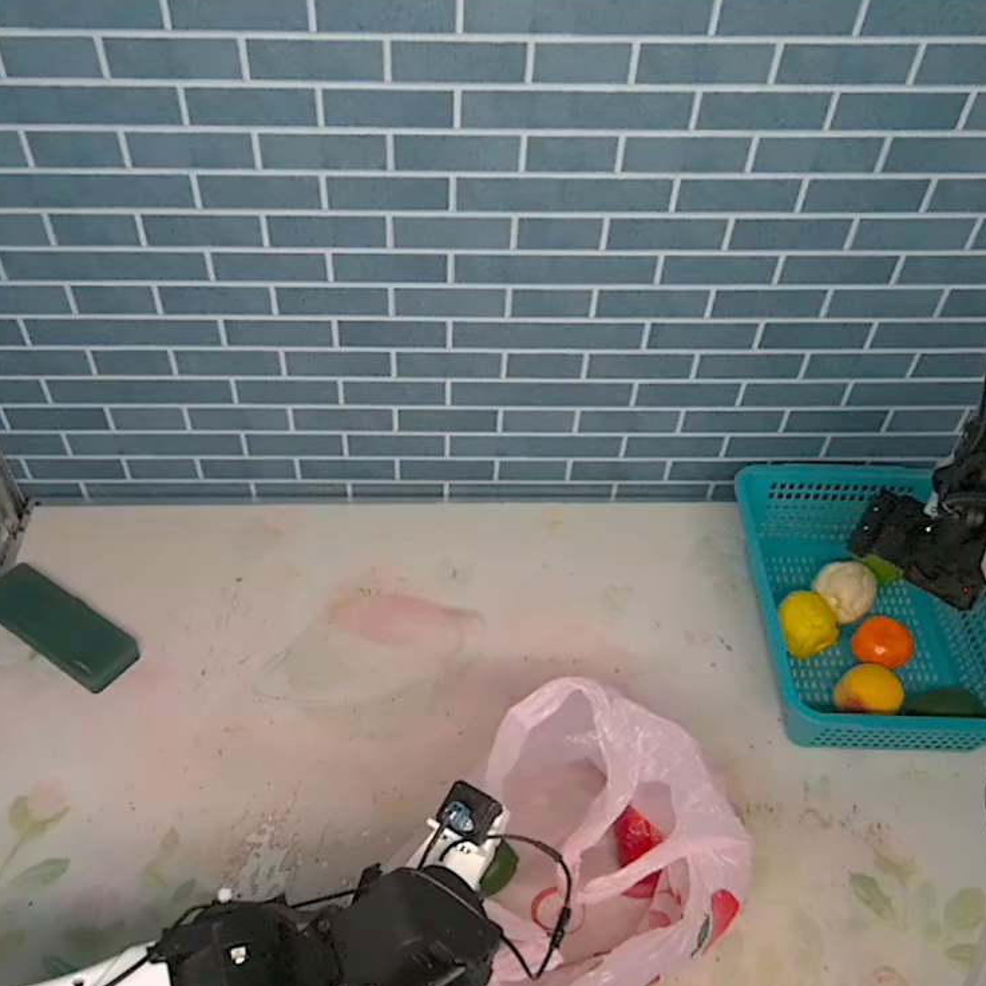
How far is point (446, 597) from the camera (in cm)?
115.8
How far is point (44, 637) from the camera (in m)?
1.093
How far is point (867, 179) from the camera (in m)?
0.957
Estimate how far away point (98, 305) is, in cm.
106.1
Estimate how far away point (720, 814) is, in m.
0.794
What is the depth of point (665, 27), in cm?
84.3
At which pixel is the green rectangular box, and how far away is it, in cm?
(51, 624), 111.0 cm
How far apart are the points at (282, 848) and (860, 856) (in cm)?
55.8
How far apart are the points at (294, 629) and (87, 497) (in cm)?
37.1
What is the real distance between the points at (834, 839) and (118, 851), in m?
0.691
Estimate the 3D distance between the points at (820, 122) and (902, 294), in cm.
23.3
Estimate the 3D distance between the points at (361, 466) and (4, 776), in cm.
54.6
